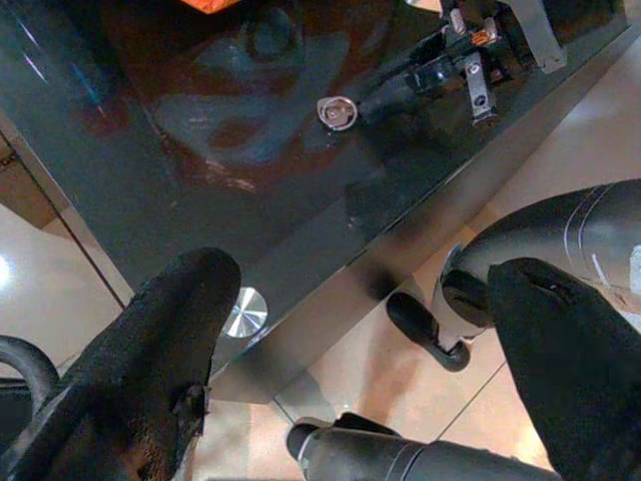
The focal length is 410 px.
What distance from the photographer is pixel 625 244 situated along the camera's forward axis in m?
0.282

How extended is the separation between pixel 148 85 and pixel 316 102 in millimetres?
126

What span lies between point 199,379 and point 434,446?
26.6cm

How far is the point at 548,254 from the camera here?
0.340 metres

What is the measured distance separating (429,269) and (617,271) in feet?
1.707

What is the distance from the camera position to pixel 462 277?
0.462 m

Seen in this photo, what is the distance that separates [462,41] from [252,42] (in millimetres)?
177

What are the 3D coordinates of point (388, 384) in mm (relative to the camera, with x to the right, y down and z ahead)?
(124, 250, 738)

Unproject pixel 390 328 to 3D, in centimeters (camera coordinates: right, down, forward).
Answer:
(13.3, 15.5, 77.2)

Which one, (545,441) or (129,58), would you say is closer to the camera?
(545,441)

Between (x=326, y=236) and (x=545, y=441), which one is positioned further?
(x=326, y=236)

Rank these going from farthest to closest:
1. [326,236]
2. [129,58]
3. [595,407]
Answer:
[129,58] → [326,236] → [595,407]

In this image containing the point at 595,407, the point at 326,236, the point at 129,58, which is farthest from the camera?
the point at 129,58

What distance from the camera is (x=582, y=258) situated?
12.35 inches

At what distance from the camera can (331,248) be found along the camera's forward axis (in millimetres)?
263

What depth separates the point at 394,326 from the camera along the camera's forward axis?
775 mm

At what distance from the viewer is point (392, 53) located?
31.9 cm

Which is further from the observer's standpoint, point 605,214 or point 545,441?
point 605,214

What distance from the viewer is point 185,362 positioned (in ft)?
0.239

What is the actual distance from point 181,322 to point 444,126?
0.894 feet

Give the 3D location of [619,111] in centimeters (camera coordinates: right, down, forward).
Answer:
(38.8, -17.6, 51.4)

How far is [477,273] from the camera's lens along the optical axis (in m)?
0.439

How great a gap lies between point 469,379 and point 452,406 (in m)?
0.060
